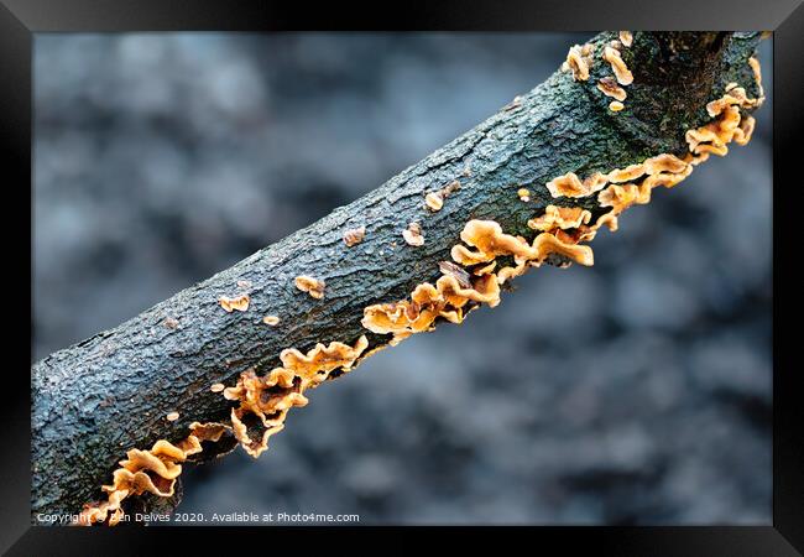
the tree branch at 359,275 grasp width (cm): 4.1
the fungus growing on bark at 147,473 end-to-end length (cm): 5.4
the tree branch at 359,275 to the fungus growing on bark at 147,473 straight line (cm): 9.1
